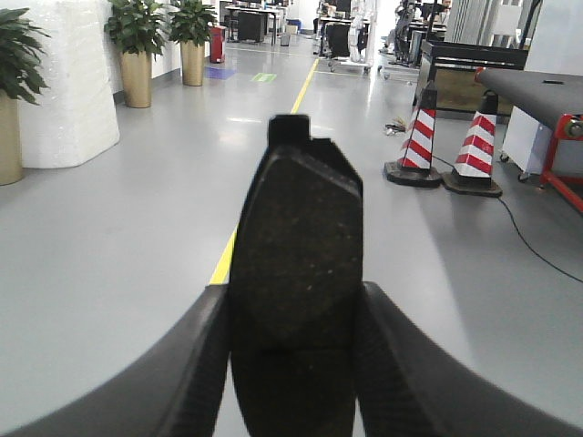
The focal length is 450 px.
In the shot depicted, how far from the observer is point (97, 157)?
3.085 meters

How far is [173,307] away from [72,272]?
495 mm

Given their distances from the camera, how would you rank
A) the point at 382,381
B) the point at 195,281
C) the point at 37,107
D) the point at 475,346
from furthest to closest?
the point at 37,107 > the point at 195,281 > the point at 475,346 > the point at 382,381

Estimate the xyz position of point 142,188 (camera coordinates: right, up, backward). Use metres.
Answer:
(-0.869, 0.091, -2.661)

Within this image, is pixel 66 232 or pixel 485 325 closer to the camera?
pixel 485 325

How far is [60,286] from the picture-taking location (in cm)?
177.4

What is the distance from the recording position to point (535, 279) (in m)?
2.104

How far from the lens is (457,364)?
0.289 ft

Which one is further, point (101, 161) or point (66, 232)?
point (101, 161)

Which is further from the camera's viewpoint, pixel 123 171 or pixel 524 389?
pixel 123 171

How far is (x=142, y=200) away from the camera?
252.0cm

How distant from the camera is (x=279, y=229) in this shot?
121mm

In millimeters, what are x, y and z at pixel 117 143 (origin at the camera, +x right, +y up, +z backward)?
(-1289, 458, -3391)

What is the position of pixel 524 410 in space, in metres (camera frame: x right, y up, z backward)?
(0.037, -0.033, -0.072)

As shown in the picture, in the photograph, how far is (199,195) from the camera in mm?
2631

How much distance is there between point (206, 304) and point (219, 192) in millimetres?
2608

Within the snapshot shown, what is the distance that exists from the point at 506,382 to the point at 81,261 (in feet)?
5.571

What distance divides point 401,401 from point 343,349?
0.042 meters

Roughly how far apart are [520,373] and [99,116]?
2865mm

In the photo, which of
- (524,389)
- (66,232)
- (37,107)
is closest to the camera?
(524,389)

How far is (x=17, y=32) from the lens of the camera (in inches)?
92.09

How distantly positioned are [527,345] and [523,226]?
3.637 ft

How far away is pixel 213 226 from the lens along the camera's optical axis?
2.297 meters
